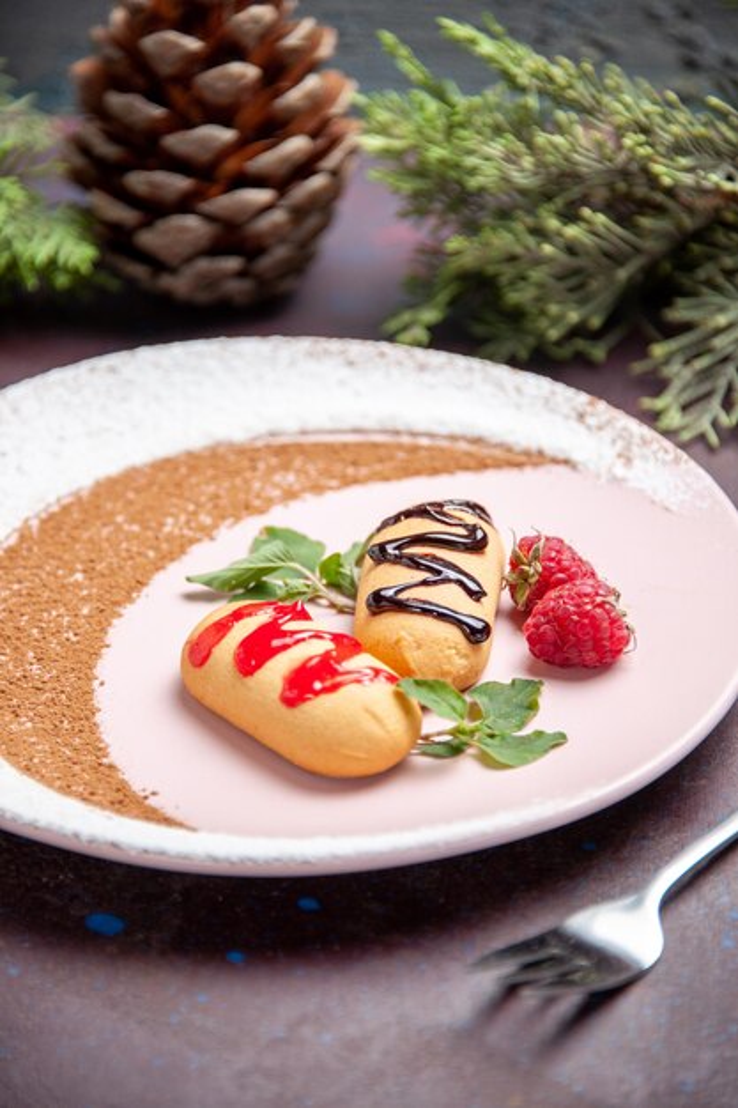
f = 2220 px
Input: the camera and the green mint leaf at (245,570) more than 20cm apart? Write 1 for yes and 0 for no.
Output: 1
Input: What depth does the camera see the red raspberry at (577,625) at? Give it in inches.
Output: Approximately 20.8in
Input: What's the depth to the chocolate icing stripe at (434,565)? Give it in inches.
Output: Approximately 21.6in
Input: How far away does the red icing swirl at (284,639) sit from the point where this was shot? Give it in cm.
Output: Approximately 52.5cm
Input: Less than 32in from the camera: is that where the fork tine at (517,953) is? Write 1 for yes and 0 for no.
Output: 1
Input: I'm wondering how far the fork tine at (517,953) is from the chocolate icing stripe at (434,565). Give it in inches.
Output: Approximately 4.8in
